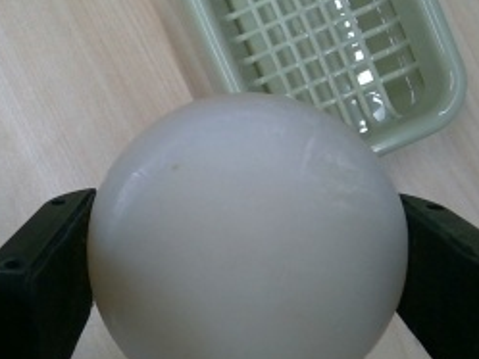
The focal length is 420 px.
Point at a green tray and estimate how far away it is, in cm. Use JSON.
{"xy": [327, 41], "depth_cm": 17.6}
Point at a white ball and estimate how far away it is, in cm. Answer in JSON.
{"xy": [249, 246], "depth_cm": 7.6}
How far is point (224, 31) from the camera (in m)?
0.162
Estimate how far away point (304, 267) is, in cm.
7.7
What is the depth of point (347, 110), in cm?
17.5
